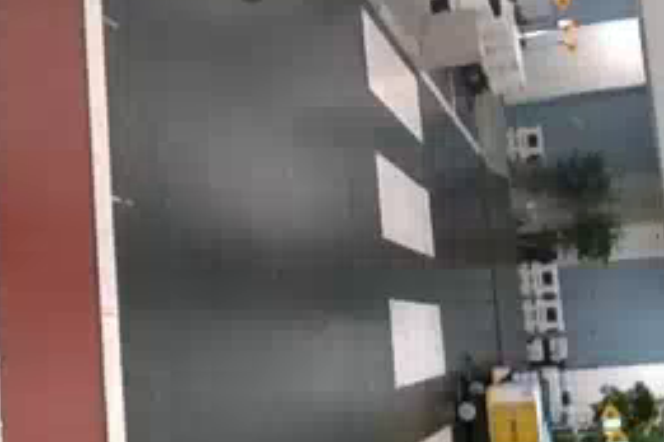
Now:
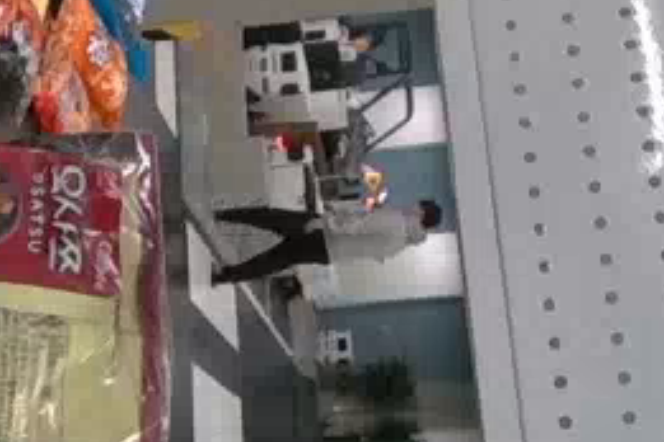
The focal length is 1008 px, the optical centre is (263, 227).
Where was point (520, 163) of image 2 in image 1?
out of view
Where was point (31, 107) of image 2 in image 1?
out of view
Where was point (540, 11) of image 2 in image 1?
out of view
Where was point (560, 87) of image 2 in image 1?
out of view
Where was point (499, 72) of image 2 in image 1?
out of view
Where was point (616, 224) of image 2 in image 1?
out of view
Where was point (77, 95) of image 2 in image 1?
out of view
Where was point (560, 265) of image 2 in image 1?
out of view
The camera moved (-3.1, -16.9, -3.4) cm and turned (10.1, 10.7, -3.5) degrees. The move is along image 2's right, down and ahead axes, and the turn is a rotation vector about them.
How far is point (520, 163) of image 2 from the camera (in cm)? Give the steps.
Same point in image 1: out of view, so can't triangulate
Depth ~ 42.8 cm
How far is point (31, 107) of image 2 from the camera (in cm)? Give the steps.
Same point in image 1: out of view, so can't triangulate
Depth ~ 144.3 cm
